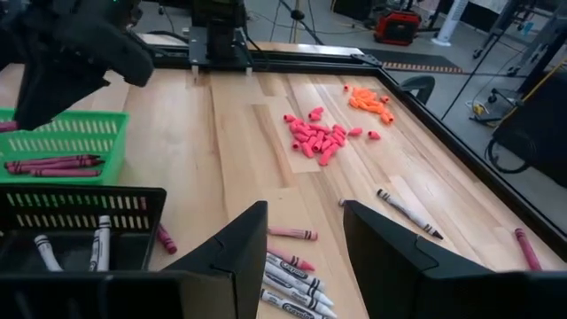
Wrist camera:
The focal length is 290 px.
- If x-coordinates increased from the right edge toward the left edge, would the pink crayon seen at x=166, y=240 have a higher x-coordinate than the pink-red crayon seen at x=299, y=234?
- yes
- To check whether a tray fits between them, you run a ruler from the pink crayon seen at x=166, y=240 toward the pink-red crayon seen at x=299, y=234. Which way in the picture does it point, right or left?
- right
